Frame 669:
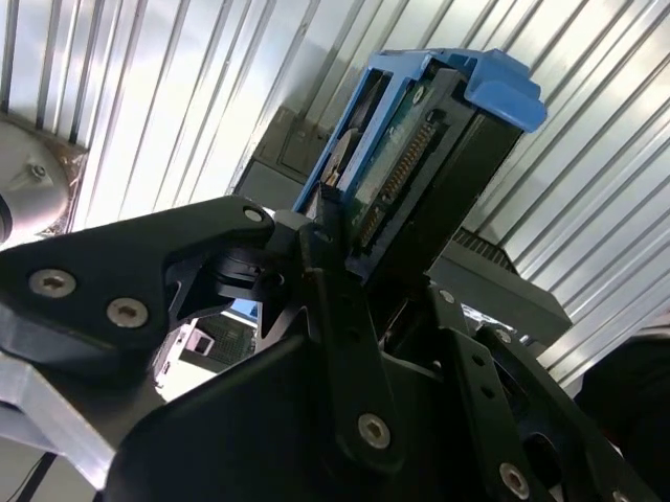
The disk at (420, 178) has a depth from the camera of 113mm.
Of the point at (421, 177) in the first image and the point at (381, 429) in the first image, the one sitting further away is the point at (421, 177) in the first image.
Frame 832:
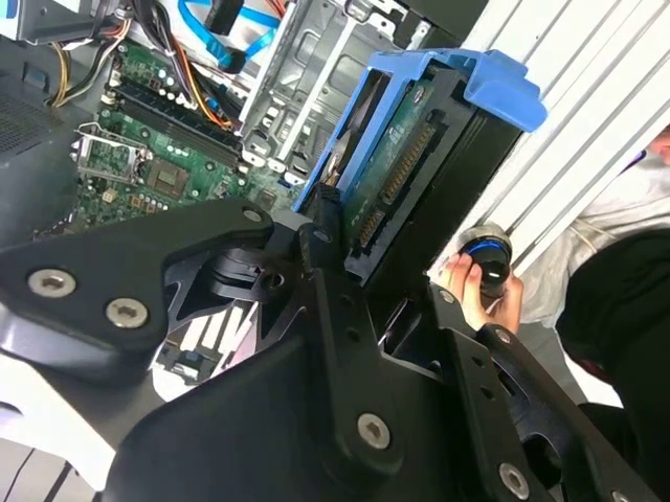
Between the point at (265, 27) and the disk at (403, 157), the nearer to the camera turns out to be the disk at (403, 157).
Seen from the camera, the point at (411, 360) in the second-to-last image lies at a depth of 115mm.
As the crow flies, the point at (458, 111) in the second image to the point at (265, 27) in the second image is 363mm.
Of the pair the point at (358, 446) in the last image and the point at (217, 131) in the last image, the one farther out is the point at (217, 131) in the last image.
